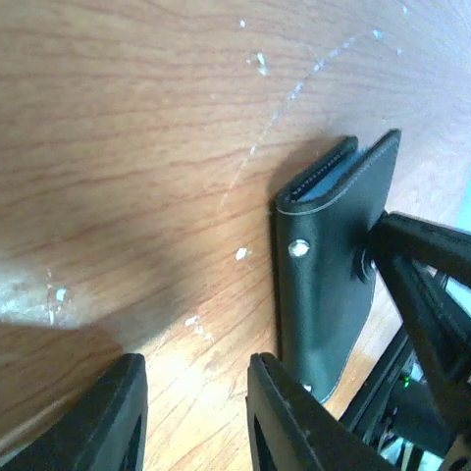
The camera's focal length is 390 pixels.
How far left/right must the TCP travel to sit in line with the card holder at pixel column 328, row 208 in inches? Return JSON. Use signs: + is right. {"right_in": 1.7}
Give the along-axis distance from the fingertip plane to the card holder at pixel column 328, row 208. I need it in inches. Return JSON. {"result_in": 1.8}
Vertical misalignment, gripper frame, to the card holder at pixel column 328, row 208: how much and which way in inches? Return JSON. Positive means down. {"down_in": -1.1}
